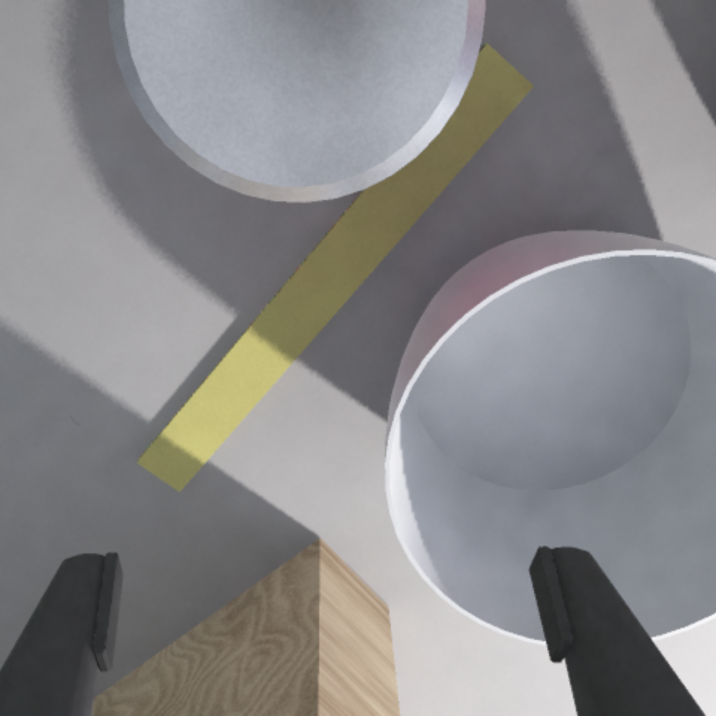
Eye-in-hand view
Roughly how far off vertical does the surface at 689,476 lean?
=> 13°
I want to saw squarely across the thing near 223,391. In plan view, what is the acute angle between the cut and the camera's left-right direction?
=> 45°
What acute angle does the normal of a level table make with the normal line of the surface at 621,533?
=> 78°
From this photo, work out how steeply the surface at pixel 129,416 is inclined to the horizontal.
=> 0°
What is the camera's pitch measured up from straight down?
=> 22°
